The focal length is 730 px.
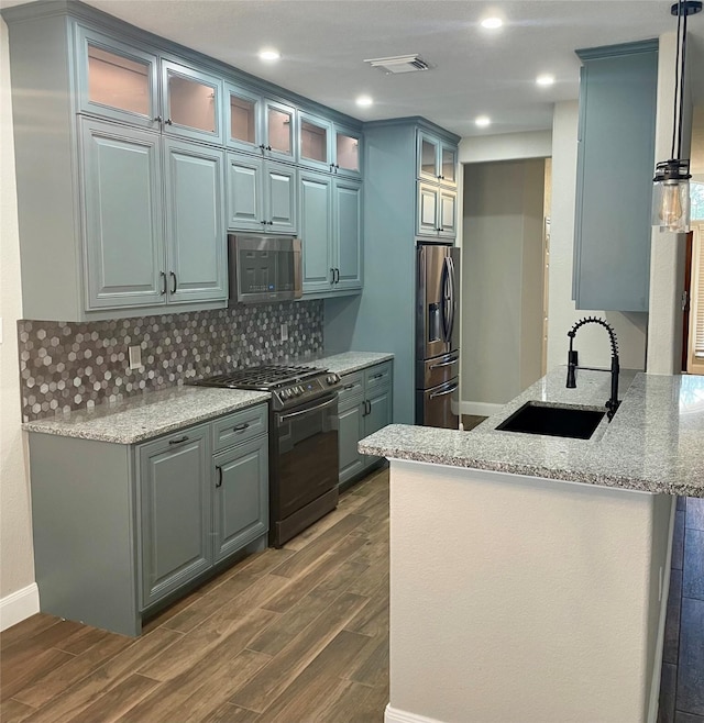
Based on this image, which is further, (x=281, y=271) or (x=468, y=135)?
(x=468, y=135)

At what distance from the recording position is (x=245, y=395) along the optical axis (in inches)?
150

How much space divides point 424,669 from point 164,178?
246 cm

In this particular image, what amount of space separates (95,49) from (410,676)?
9.12 ft

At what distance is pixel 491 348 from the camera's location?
749cm

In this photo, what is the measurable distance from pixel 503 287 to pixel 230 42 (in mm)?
4473

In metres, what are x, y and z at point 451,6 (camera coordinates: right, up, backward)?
(0.42, 1.49, -3.04)

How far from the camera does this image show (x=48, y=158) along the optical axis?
3033mm

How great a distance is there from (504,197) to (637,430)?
17.0 ft

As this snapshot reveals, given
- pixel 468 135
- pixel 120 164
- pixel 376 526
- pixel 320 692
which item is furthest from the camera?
pixel 468 135

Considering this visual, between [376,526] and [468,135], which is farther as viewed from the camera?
[468,135]

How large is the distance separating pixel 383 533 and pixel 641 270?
6.75ft

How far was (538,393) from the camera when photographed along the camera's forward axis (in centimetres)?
366

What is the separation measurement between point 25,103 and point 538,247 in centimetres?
526

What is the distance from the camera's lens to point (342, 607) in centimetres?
338

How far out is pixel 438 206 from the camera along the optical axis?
5.93 meters

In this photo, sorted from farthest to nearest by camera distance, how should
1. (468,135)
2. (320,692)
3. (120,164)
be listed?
(468,135), (120,164), (320,692)

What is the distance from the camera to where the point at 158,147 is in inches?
135

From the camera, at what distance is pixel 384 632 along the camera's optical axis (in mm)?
3146

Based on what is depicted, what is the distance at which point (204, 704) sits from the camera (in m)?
2.62

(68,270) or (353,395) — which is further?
(353,395)

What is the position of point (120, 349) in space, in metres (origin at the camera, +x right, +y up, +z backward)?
(-1.17, 0.06, -3.68)

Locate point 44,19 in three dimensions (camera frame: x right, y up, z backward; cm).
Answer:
(-126, 140, -297)
